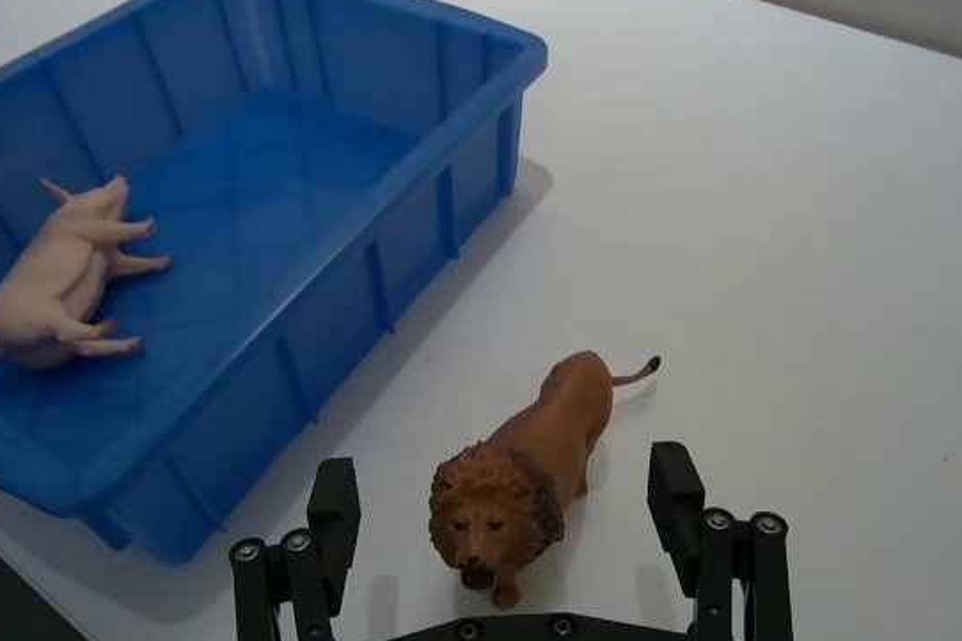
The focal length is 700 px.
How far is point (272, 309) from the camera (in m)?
0.195
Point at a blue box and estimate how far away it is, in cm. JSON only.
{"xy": [451, 31], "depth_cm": 30.1}
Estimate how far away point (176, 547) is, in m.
0.209
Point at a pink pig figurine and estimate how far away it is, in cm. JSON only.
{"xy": [68, 270], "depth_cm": 25.7}
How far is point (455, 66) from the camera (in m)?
0.312
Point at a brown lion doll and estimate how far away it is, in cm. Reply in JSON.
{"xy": [524, 457], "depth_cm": 17.2}
